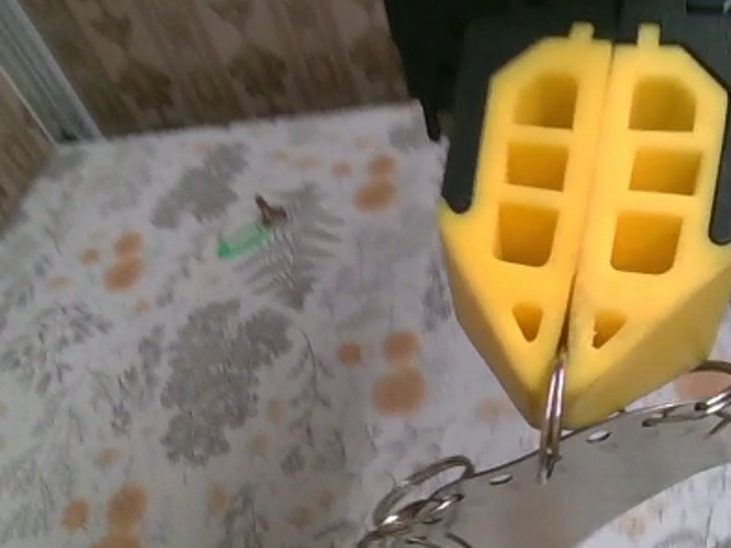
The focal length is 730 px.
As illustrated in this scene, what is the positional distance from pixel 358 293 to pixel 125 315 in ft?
0.683

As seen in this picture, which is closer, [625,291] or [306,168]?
[625,291]

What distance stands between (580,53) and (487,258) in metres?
0.039

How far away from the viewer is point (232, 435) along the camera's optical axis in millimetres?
517

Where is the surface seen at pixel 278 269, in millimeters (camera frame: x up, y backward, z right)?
(3, -625, -73)

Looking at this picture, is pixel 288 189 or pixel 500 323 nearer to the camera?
pixel 500 323

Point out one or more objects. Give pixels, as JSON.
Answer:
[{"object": "keyring", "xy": [685, 457]}]

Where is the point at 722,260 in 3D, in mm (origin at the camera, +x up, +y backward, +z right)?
(2, -108, 55)

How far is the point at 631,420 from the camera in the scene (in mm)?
117

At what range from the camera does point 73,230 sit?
744 mm

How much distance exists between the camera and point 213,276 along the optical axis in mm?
640

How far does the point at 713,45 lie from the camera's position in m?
0.118

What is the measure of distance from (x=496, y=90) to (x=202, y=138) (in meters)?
0.710

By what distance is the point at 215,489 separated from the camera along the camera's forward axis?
1.606 feet

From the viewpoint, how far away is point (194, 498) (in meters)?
0.489

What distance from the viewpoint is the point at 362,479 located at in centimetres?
46.5

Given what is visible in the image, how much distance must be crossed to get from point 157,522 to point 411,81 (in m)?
0.404

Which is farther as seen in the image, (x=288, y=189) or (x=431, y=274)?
(x=288, y=189)
